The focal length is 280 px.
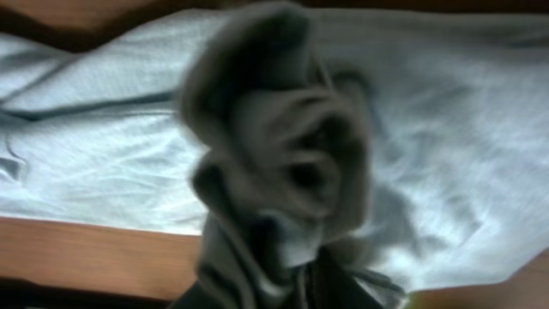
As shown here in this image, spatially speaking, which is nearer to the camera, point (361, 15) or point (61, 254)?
point (361, 15)

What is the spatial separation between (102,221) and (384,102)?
19.9 cm

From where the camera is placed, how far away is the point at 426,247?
17.0cm

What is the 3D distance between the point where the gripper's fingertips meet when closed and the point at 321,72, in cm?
6.9

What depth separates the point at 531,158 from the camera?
124mm

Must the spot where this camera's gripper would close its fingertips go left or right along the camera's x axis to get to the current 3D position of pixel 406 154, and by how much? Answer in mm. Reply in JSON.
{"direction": "right", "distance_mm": 64}

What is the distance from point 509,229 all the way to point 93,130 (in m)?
0.225

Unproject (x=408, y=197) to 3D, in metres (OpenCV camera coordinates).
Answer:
(0.073, 0.024, 0.149)

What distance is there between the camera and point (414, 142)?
0.127m

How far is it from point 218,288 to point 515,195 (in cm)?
15.1

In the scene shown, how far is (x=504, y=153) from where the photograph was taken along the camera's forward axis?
124 millimetres

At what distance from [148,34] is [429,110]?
12.0 cm

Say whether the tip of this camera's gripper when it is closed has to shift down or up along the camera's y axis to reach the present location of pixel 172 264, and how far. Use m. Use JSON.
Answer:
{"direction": "down", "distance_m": 0.062}

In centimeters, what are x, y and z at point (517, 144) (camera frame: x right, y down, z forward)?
(10.7, -0.4, 12.0)

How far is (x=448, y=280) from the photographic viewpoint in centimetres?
19.3

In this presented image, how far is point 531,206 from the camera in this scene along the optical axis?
140 millimetres

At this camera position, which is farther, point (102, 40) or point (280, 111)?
point (102, 40)

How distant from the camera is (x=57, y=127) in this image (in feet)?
0.450

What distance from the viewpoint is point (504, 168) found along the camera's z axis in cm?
12.9

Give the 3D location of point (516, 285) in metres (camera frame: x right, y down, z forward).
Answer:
(0.176, 0.095, 0.199)

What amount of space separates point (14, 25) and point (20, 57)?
1.4cm

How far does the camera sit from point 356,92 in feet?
0.381

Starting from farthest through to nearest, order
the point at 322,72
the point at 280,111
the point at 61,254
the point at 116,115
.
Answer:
the point at 61,254 > the point at 116,115 > the point at 322,72 > the point at 280,111

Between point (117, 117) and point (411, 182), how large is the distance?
0.147m

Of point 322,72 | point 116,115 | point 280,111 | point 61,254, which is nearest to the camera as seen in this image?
point 280,111

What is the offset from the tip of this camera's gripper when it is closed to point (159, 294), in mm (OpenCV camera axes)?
(-113, 109, 185)
